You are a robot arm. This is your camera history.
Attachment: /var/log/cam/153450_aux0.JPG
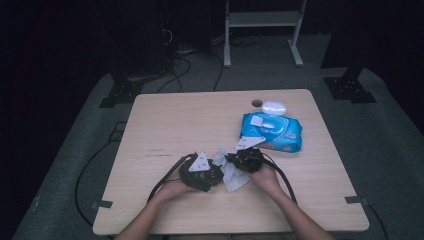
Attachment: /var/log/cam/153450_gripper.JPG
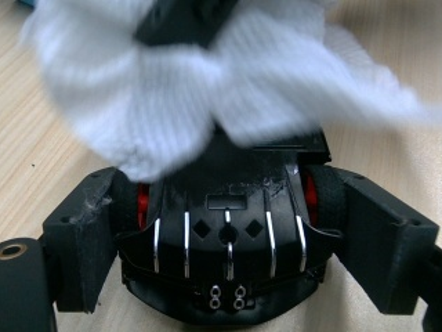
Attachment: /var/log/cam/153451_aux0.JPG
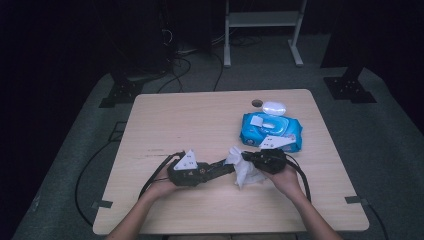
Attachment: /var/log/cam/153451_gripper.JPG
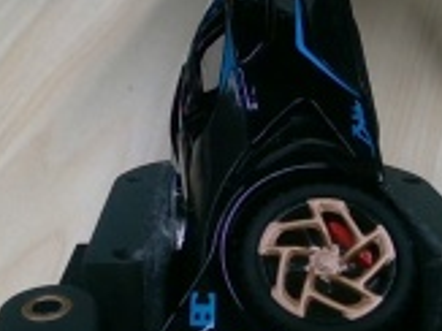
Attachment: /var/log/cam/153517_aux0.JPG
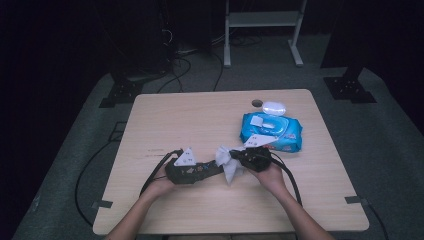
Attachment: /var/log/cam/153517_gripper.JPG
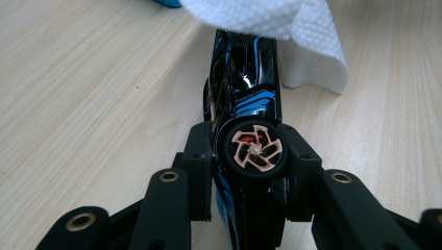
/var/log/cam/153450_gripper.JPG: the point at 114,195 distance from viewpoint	7.9 cm
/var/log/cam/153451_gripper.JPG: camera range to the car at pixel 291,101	9.0 cm
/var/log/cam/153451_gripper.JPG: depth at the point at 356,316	7.2 cm
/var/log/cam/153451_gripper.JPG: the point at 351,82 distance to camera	9.0 cm
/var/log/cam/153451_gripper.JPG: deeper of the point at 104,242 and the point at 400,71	the point at 400,71
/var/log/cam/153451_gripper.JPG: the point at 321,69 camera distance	9.1 cm
